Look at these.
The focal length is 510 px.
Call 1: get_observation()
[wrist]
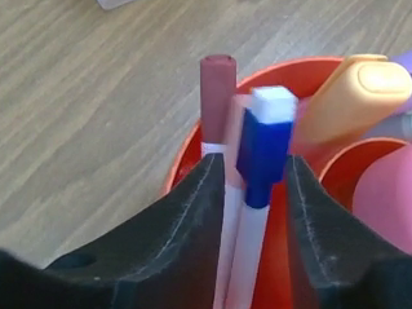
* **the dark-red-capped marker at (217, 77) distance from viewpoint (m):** 0.17
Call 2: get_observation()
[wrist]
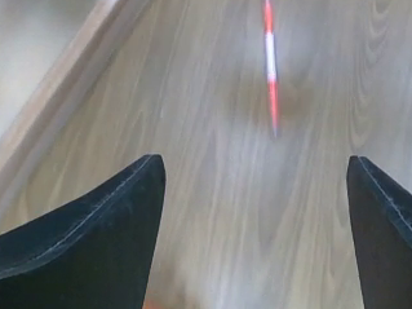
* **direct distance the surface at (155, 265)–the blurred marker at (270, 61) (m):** 0.22
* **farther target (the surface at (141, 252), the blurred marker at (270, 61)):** blurred marker at (270, 61)
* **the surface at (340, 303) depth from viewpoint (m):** 0.45
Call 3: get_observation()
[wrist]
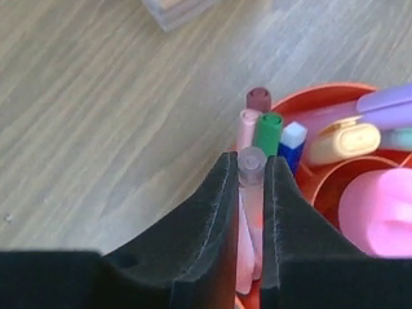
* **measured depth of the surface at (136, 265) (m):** 0.08
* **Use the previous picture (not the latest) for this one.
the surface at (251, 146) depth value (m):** 0.48
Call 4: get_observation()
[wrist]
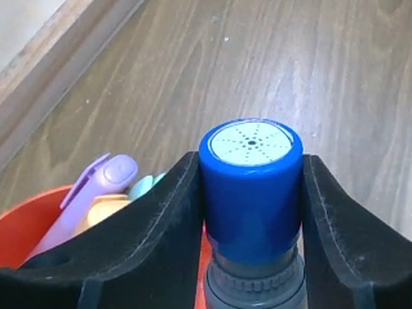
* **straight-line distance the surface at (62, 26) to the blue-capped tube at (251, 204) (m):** 0.27
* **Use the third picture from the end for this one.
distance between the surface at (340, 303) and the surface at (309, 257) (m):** 0.05
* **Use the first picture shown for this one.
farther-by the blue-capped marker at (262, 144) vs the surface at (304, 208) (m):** 0.06
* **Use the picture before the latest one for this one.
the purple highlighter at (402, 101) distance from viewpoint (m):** 0.25
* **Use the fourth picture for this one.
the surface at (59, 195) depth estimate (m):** 0.27
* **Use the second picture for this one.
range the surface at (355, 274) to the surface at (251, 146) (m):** 0.15
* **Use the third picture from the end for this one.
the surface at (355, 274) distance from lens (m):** 0.45
